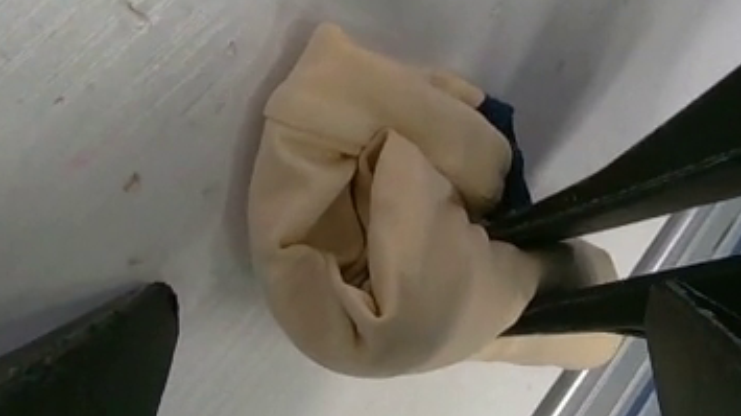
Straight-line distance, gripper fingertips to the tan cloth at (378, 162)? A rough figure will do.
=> 3 centimeters.
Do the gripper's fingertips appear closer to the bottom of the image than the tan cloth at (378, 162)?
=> Yes.
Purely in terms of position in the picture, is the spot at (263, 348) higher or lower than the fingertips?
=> Lower.
